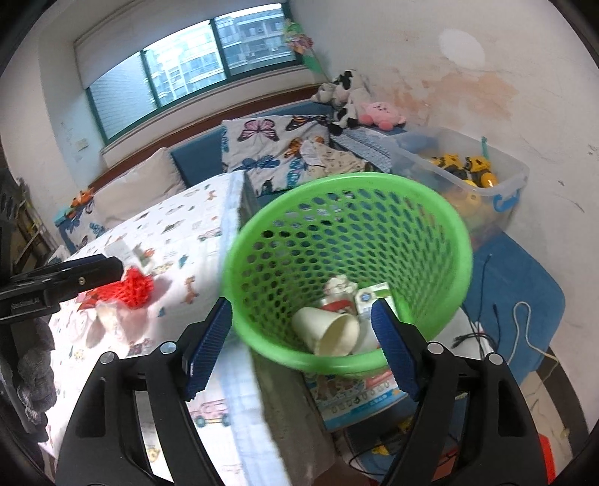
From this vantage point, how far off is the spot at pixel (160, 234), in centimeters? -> ~42.7 cm.
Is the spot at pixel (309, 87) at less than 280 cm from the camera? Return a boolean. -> True
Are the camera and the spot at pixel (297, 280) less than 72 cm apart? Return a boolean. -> True
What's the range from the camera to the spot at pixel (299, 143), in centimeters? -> ~111.2 cm.
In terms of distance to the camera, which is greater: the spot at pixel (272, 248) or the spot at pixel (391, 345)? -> The spot at pixel (272, 248).
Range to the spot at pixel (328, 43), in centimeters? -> ~111.0 cm.
